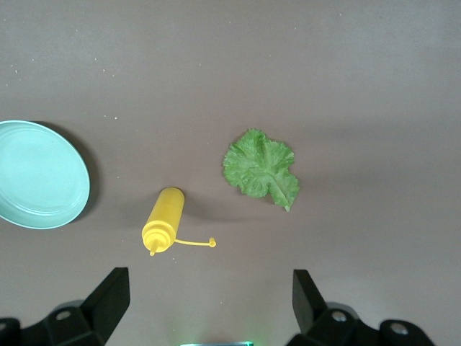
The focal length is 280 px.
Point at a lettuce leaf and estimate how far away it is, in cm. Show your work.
Position in the image: (260, 168)
Opposite edges: (228, 150), (299, 185)
Size in the image = √((299 − 228)² + (185 − 150)²) = 79 px
True size ≈ 14.8 cm
Depth = focal length × true size / size in the image = 280 × 14.8 / 79 = 52.5 cm
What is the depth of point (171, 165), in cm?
50.4
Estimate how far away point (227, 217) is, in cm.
54.3
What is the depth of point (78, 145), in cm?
48.7
